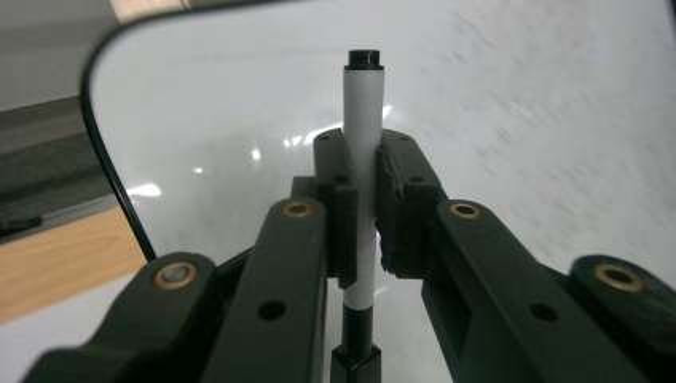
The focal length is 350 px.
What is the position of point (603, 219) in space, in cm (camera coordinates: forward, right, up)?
(22.3, 17.3, -1.8)

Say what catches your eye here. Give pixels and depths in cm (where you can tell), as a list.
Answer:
- marker [362,174]
- board [517,112]: 19.5 cm

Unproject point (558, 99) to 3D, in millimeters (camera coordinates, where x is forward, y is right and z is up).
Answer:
(210, 135, 56)

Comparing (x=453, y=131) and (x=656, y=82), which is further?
(x=656, y=82)

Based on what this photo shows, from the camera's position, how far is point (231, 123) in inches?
5.15

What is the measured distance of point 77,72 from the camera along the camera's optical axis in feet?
3.772

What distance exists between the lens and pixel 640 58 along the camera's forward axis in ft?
0.821

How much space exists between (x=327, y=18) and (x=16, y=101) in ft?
4.722

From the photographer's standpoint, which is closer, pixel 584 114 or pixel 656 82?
pixel 584 114

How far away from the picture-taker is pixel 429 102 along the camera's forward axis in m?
0.170

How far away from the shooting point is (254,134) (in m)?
0.134

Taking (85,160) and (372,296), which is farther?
(85,160)

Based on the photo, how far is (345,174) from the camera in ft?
0.295

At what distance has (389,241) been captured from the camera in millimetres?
91

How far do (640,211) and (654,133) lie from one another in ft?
0.203

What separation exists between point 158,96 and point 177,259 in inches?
3.07

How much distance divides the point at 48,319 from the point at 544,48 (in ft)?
1.310

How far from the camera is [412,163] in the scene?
0.093 meters
